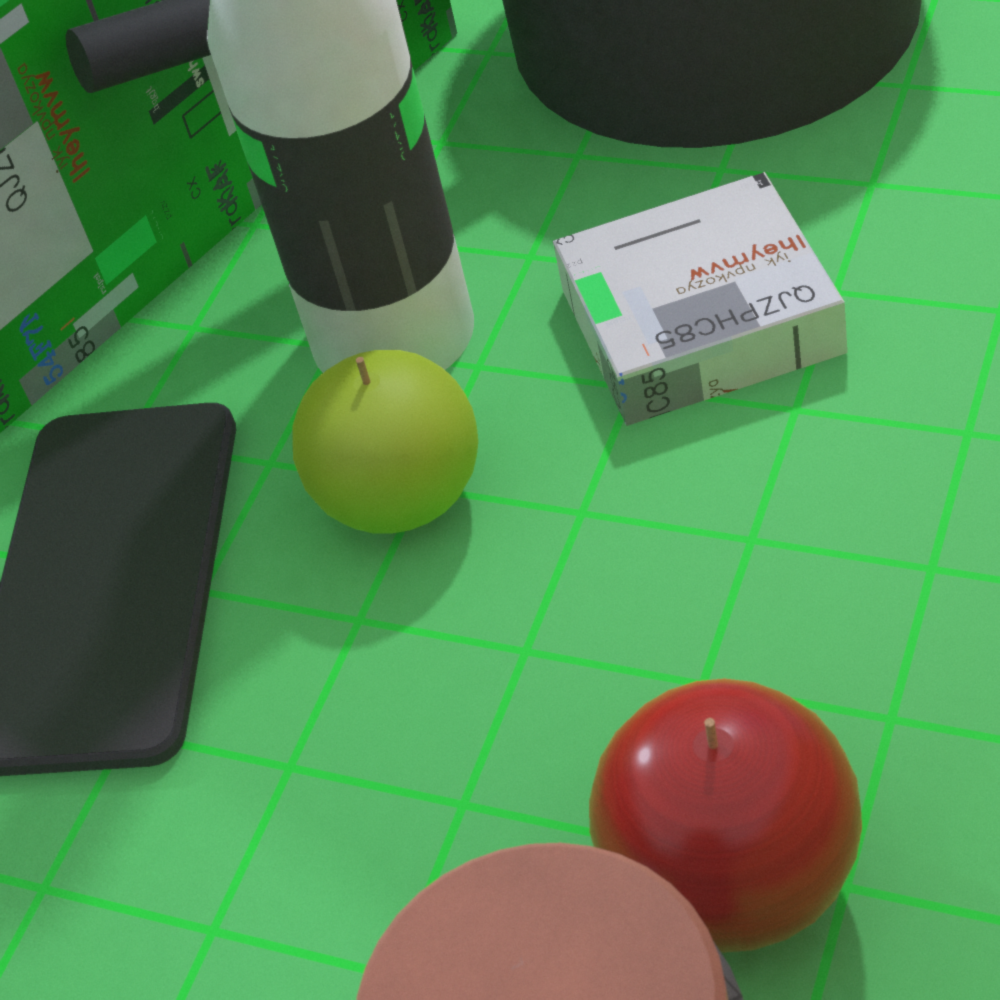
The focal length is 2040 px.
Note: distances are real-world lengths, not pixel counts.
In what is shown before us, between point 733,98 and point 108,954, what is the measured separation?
1.254 ft

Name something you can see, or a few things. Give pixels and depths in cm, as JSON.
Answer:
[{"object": "box", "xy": [700, 298], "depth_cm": 68.4}]

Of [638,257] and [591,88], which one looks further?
[591,88]

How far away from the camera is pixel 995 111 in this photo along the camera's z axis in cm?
75.9

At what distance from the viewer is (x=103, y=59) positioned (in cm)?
67.1

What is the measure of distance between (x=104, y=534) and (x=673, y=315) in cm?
20.4

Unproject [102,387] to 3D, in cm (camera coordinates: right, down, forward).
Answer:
(-14.5, -4.1, 74.3)

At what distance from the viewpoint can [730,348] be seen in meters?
0.673

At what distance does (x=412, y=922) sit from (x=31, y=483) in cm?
34.2

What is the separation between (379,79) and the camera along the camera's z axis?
62.8cm

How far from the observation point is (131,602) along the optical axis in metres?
0.661

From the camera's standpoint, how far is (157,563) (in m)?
0.671

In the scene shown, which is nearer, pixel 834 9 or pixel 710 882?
pixel 710 882

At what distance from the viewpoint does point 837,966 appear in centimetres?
54.5

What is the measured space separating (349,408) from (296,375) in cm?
9.8

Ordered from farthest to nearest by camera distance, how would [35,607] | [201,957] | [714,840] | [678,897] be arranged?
[35,607] → [201,957] → [714,840] → [678,897]

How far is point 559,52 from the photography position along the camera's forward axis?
0.769 m

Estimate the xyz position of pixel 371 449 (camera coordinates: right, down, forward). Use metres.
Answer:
(-0.040, -0.016, 0.633)
